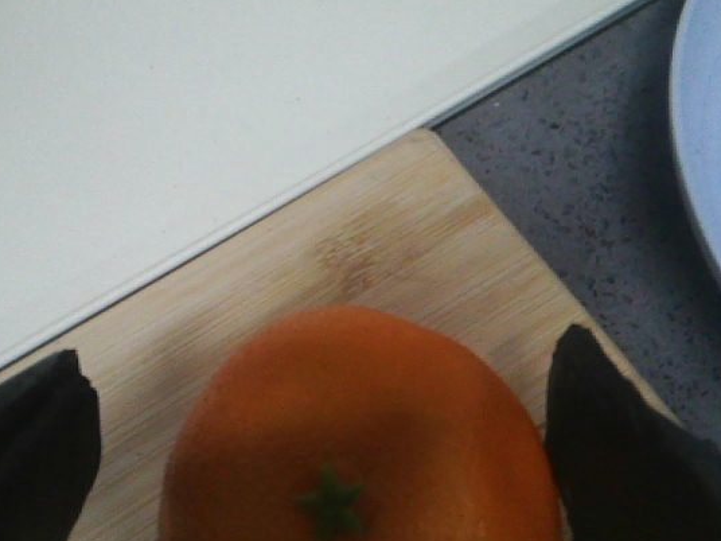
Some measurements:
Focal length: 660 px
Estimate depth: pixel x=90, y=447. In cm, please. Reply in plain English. The scene depth at pixel x=90, y=447 is 10.0 cm.
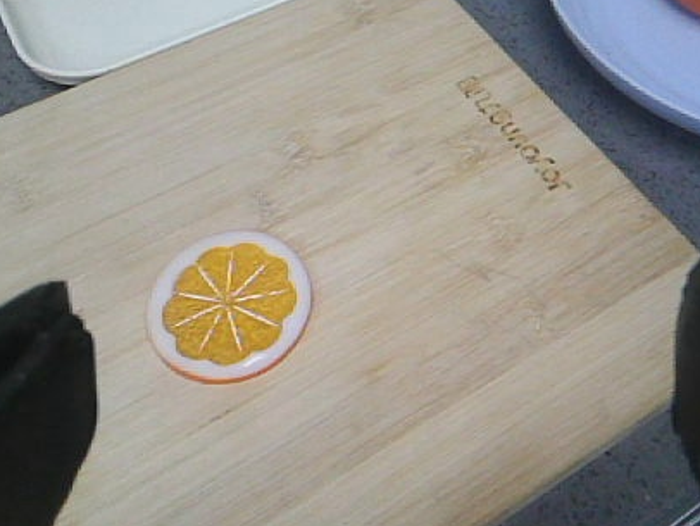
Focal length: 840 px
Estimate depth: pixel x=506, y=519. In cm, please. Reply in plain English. The scene depth at pixel x=506, y=519 is 28.2 cm.
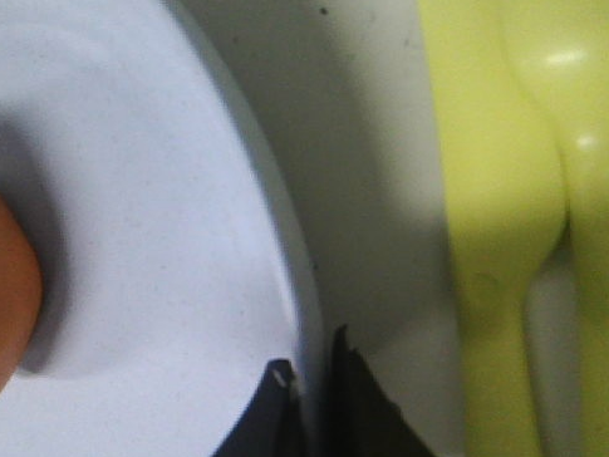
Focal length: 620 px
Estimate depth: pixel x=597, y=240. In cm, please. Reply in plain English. The scene depth at pixel x=597, y=240 is 10.1 cm.
